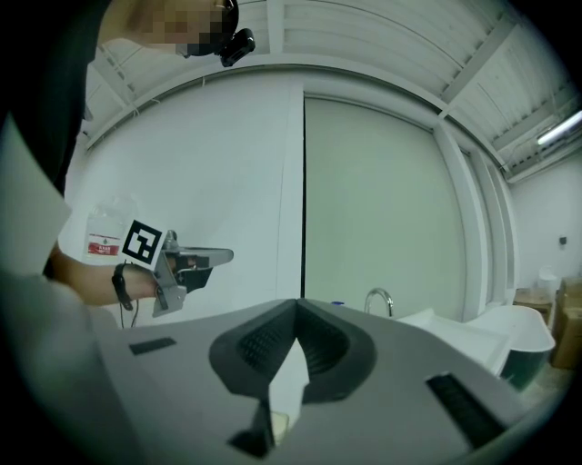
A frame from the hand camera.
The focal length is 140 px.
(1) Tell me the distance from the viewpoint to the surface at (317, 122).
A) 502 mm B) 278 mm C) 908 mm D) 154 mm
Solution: C
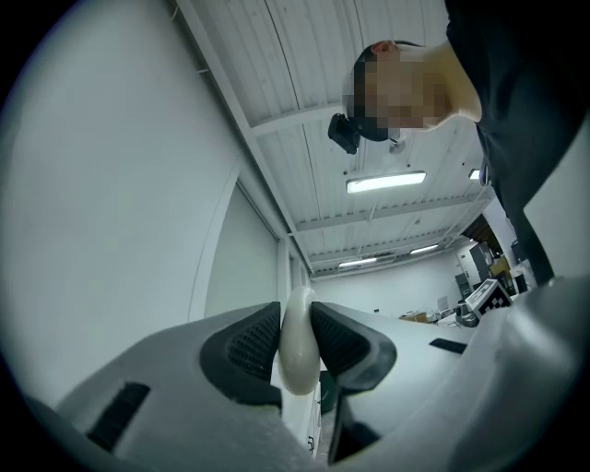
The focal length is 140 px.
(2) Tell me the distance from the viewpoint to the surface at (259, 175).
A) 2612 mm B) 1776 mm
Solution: B
